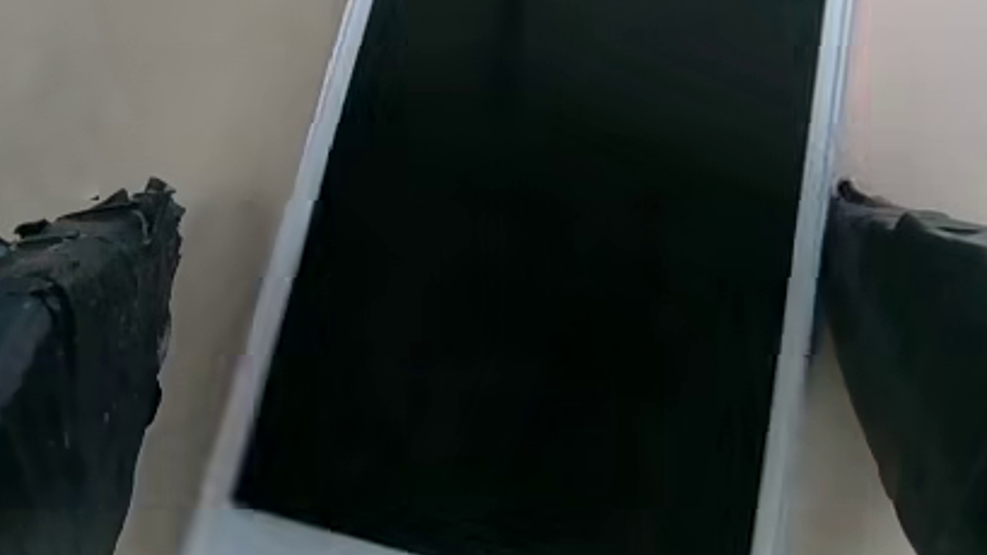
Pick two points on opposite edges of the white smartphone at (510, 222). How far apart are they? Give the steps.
True span ~ 5.4 cm
Edge pixels: (296, 196), (816, 259)
Span in the image = sqrt((816 - 296)**2 + (259 - 196)**2) = 524 px
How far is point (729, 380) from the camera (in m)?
0.09
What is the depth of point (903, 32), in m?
0.11
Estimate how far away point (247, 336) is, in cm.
10.4
